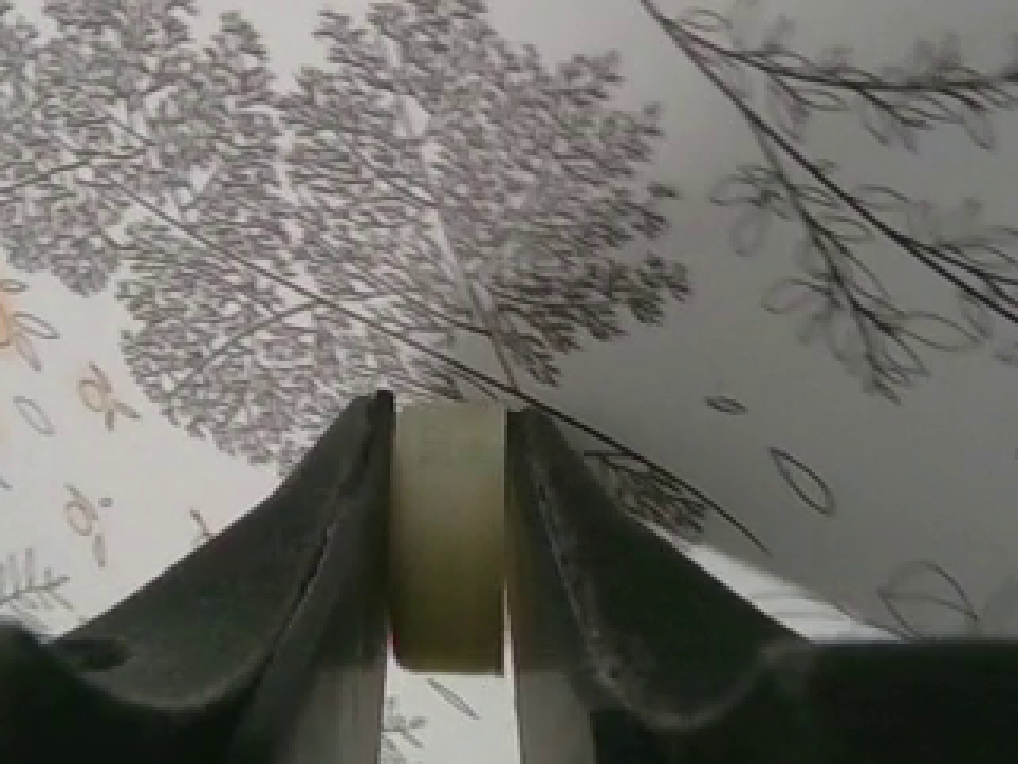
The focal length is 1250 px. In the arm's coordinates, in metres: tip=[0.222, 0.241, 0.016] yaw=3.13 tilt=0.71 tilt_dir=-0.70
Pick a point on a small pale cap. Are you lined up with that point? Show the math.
Small pale cap: pixel (451, 543)
Going straight down, the gripper lands at: (472, 408)
Offset right in the image ≈ 0.010 m
Offset up in the image ≈ -0.004 m
Image right, in the arm's axes = (cos(yaw), sin(yaw)) = (cos(3.13), sin(3.13)) = (-1.000, 0.012)
Image up, in the arm's axes = (-sin(yaw), cos(yaw)) = (-0.012, -1.000)
Move = offset right × image right + offset up × image up = 0.010 × (-1.000, 0.012) + (-0.004) × (-0.012, -1.000) = (-0.010, 0.004) m
Goal = tip + move = (0.222, 0.241) + (-0.010, 0.004) = (0.212, 0.245) m
Length of the move = √((-0.010)² + 0.004²) = 0.011 m
Lined up (within 0.02 m)? 0.011 < 0.02, so yes
